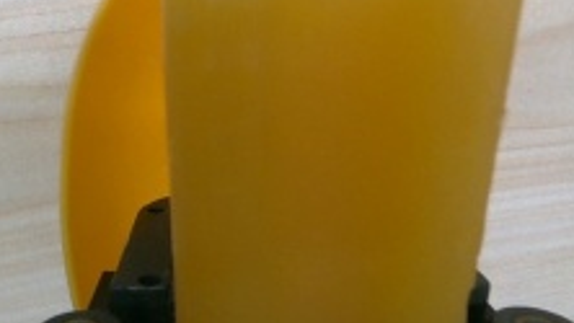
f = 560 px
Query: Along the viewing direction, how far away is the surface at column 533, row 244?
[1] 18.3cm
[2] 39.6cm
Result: [1] 18.3cm
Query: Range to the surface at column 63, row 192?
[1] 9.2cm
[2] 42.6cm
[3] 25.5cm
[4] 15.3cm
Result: [4] 15.3cm
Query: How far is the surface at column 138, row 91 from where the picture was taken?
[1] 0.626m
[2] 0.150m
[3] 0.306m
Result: [2] 0.150m
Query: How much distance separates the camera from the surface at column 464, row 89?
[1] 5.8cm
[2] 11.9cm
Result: [1] 5.8cm
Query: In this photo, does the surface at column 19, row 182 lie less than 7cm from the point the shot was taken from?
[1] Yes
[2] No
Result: [2] No
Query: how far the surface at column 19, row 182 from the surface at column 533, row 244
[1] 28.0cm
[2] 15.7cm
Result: [2] 15.7cm
